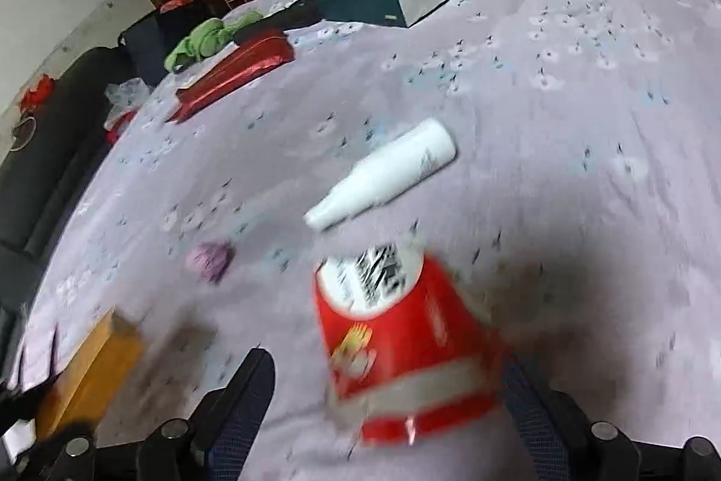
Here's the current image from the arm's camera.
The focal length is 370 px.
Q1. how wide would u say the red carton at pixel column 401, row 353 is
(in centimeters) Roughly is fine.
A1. 8 cm

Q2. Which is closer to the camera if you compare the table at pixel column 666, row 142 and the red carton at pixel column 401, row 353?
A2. the red carton

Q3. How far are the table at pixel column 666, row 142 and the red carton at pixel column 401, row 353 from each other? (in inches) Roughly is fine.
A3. 9 in

